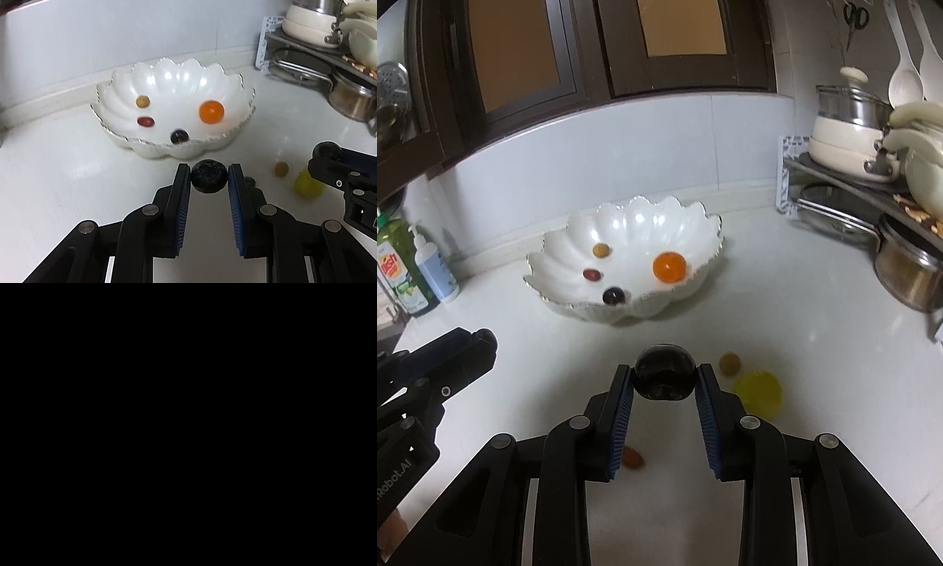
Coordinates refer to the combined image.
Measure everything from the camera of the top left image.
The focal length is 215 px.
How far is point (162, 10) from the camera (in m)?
0.437
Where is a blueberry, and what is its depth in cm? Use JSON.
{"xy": [209, 176], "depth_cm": 11.7}
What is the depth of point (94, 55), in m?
0.405
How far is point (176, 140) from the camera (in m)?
0.330
